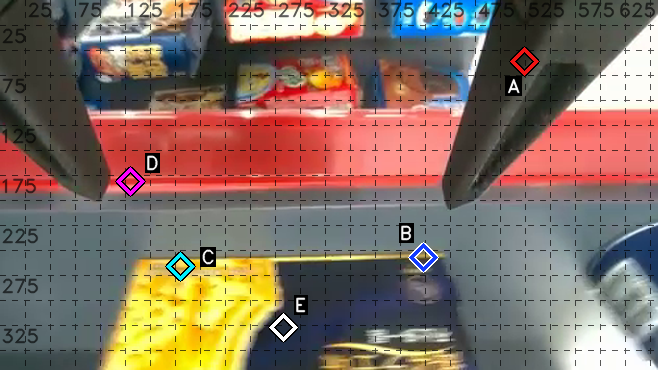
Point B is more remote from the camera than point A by 15 cm.
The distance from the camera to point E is 19 cm.
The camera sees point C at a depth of 21 cm.
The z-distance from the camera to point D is 20 cm.
